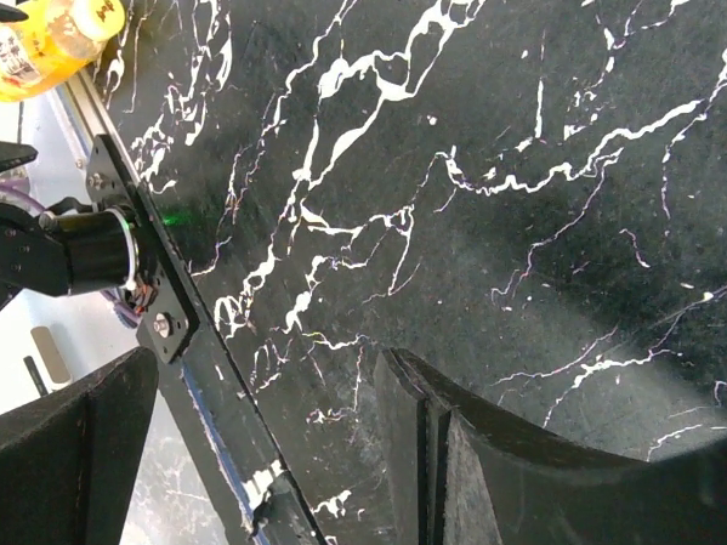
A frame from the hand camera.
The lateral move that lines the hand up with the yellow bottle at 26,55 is 18.8 cm to the left.
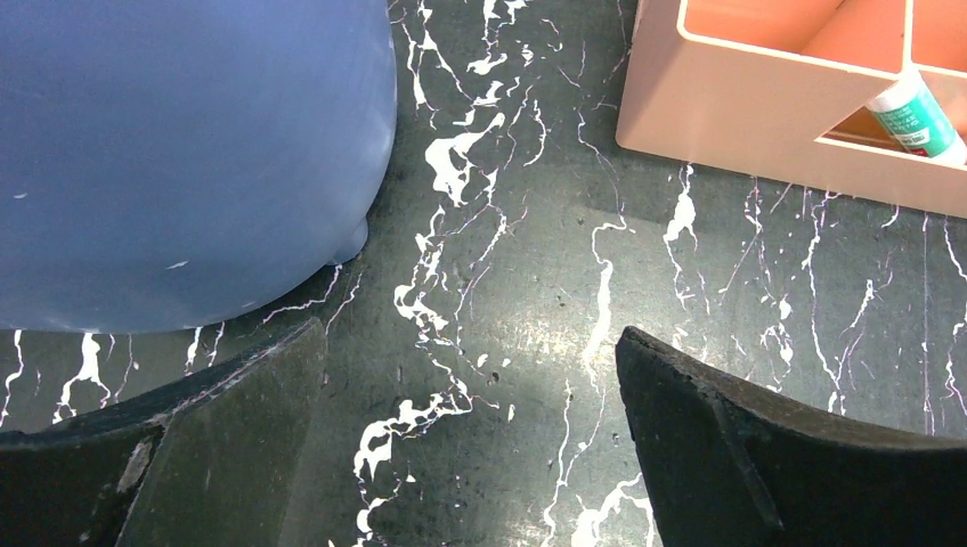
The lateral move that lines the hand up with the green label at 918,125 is 19.3 cm to the right.
